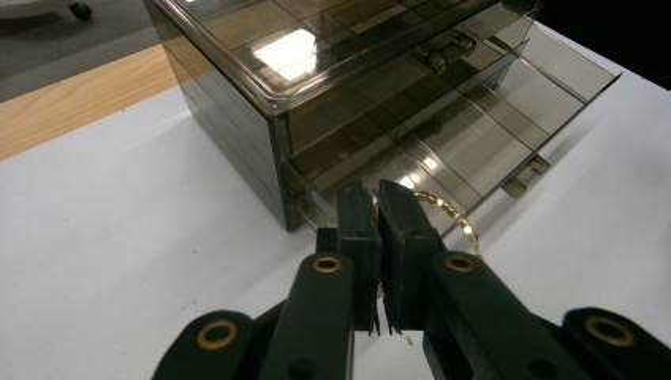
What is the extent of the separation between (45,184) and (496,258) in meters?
0.307

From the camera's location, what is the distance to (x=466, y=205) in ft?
0.791

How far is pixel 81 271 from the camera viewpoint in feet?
0.667

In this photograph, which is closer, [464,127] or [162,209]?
[162,209]

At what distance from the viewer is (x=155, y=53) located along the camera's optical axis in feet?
1.134

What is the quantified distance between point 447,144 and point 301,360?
247 millimetres

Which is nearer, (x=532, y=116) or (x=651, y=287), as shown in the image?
(x=651, y=287)

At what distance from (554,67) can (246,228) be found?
10.23 inches

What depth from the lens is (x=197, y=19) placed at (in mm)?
163

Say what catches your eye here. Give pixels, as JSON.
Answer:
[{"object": "gold chain bracelet", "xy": [467, 228]}]

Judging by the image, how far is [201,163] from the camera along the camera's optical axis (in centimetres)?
25.0

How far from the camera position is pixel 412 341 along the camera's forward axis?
0.191 meters

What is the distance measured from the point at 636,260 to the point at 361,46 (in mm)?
226

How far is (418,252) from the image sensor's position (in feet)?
0.255

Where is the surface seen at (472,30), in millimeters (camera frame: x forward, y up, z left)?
(201, 94, -81)

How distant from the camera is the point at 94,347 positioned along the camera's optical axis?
18.2 cm

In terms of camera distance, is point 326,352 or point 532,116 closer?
point 326,352

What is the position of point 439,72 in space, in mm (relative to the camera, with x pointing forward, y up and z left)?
(190, 66, -57)
